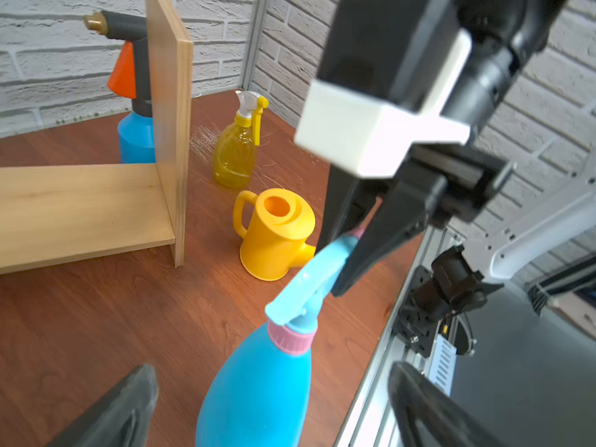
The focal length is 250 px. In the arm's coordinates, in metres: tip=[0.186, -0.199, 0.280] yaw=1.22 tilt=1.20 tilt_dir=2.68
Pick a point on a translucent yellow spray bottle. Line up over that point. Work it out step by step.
Translucent yellow spray bottle: at (236, 155)
Where the gripper would land: (207, 433)
Gap right in the image ≈ -0.020 m (measured parallel to the ground, though from here the point appears right of the landing spot)
Gap up in the image ≈ 0.399 m
Image right, in the arm's axes = (cos(yaw), sin(yaw)) = (cos(1.22), sin(1.22)) = (0.344, 0.939)
Image up, in the arm's axes = (-sin(yaw), cos(yaw)) = (-0.939, 0.344)
Move = gap right * image right + gap up * image up = -0.020 * (0.344, 0.939) + 0.399 * (-0.939, 0.344) = (-0.382, 0.118) m
New position = tip + move = (0.186, -0.199) + (-0.382, 0.118) = (-0.196, -0.081) m
Distance to move = sqrt((-0.382)^2 + 0.118^2) = 0.400 m
Already lined up (within 0.02 m)? 0.400 >= 0.02, so no
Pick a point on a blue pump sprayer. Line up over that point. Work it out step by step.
Blue pump sprayer: at (135, 131)
Where the gripper would land: (207, 433)
Gap right in the image ≈ -0.182 m
Gap up in the image ≈ 0.347 m
Image right, in the arm's axes = (cos(yaw), sin(yaw)) = (cos(1.22), sin(1.22)) = (0.344, 0.939)
Image up, in the arm's axes = (-sin(yaw), cos(yaw)) = (-0.939, 0.344)
Move = gap right * image right + gap up * image up = -0.182 * (0.344, 0.939) + 0.347 * (-0.939, 0.344) = (-0.388, -0.052) m
New position = tip + move = (0.186, -0.199) + (-0.388, -0.052) = (-0.202, -0.251) m
Distance to move = sqrt((-0.388)^2 + (-0.052)^2) = 0.391 m
Already lined up (within 0.02 m)? 0.391 >= 0.02, so no
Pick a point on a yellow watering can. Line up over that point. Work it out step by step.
Yellow watering can: at (278, 235)
Where the gripper would land: (207, 433)
Gap right in the image ≈ 0.052 m
Gap up in the image ≈ 0.200 m
Image right, in the arm's axes = (cos(yaw), sin(yaw)) = (cos(1.22), sin(1.22)) = (0.344, 0.939)
Image up, in the arm's axes = (-sin(yaw), cos(yaw)) = (-0.939, 0.344)
Move = gap right * image right + gap up * image up = 0.052 * (0.344, 0.939) + 0.200 * (-0.939, 0.344) = (-0.170, 0.118) m
New position = tip + move = (0.186, -0.199) + (-0.170, 0.118) = (0.016, -0.081) m
Distance to move = sqrt((-0.170)^2 + 0.118^2) = 0.207 m
Already lined up (within 0.02 m)? 0.207 >= 0.02, so no
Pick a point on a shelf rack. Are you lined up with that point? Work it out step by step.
Shelf rack: at (38, 209)
Where the gripper would land: (207, 433)
Gap right in the image ≈ -0.244 m
Gap up in the image ≈ 0.194 m
Image right, in the arm's axes = (cos(yaw), sin(yaw)) = (cos(1.22), sin(1.22)) = (0.344, 0.939)
Image up, in the arm's axes = (-sin(yaw), cos(yaw)) = (-0.939, 0.344)
Move = gap right * image right + gap up * image up = -0.244 * (0.344, 0.939) + 0.194 * (-0.939, 0.344) = (-0.266, -0.162) m
New position = tip + move = (0.186, -0.199) + (-0.266, -0.162) = (-0.080, -0.361) m
Distance to move = sqrt((-0.266)^2 + (-0.162)^2) = 0.311 m
Lined up (within 0.02 m)? 0.311 >= 0.02, so no
